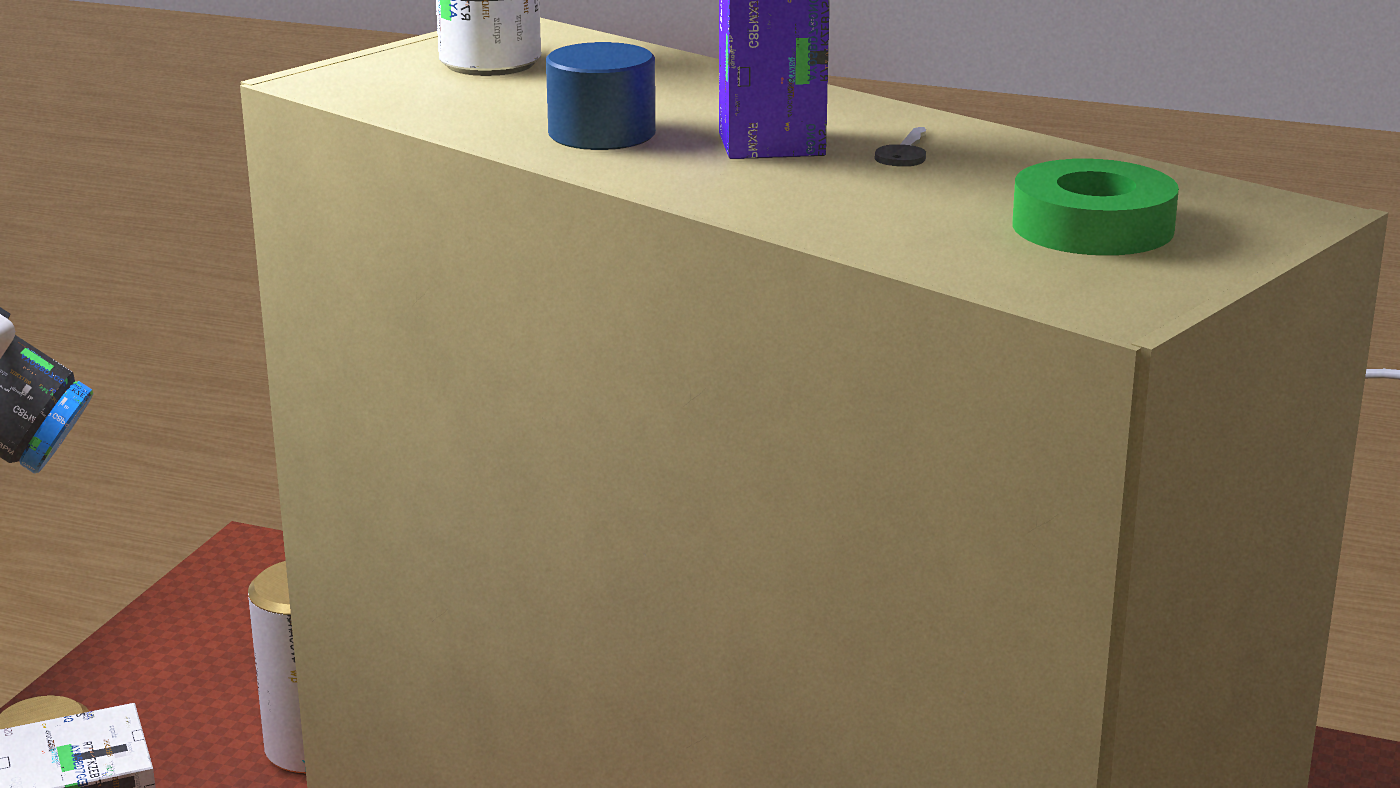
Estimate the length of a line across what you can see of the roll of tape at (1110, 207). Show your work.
Real span ≈ 6.4 cm
Endpoints: (1014, 201), (1176, 212)
Apparent span = √((1176 − 1014)² + (212 − 201)²) = 162 px
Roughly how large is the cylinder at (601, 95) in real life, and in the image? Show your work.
Real span ≈ 4.9 cm
Endpoints: (547, 97), (654, 94)
Apparent span = √((654 − 547)² + (97 − 94)²) = 107 px
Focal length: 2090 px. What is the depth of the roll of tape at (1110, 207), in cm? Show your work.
Depth = focal length × real span / apparent span = 2090 × 6.4 / 162 = 82.6 cm
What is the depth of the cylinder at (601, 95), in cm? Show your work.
Depth = focal length × real span / apparent span = 2090 × 4.9 / 107 = 95.7 cm
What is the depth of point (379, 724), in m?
1.160
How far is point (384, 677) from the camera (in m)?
1.141
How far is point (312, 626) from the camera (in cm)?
117.4
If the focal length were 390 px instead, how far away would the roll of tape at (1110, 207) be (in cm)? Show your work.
Depth = focal length × real span / apparent span = 390 × 6.4 / 162 = 15.4 cm
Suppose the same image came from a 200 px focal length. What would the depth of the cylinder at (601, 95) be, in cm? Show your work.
Depth = focal length × real span / apparent span = 200 × 4.9 / 107 = 9.2 cm
